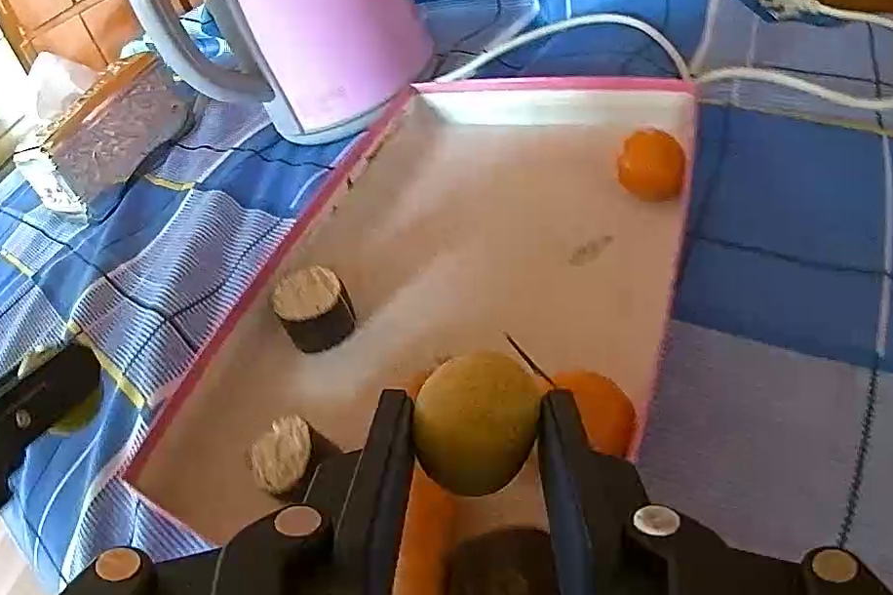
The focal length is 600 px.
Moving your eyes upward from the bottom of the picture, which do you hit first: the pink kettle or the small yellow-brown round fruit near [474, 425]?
The small yellow-brown round fruit

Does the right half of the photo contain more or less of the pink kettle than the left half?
Less

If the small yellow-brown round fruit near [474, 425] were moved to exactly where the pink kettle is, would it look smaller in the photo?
Yes

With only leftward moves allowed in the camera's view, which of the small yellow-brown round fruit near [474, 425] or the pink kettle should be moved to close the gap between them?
The small yellow-brown round fruit

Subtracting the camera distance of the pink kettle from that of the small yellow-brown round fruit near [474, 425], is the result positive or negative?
Negative

